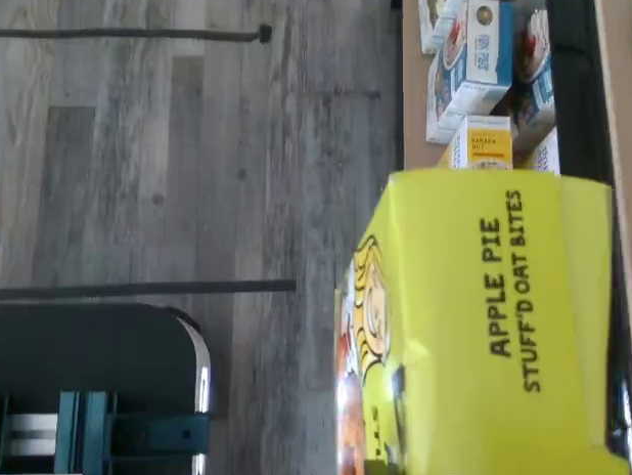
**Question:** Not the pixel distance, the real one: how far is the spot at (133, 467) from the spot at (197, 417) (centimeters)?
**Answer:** roughly 7.6 cm

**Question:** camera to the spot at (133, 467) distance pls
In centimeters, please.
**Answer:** roughly 60.8 cm

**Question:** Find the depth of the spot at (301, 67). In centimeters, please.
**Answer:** roughly 112.2 cm

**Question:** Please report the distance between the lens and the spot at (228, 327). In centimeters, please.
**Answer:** roughly 99.7 cm

